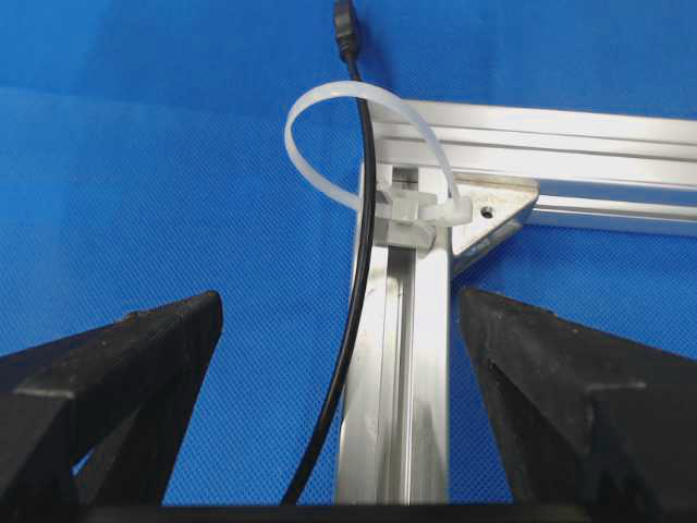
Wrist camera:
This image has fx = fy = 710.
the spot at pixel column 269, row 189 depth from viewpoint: 0.258 m
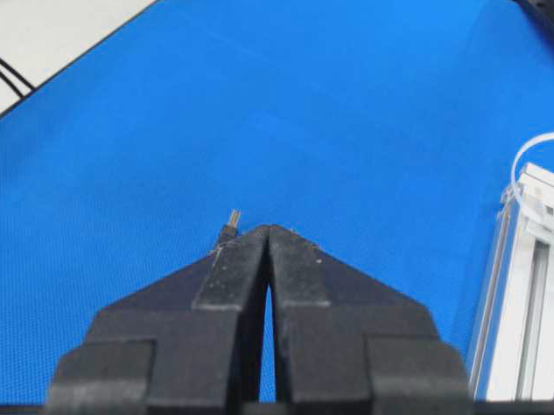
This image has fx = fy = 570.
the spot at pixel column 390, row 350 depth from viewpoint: 0.075 m
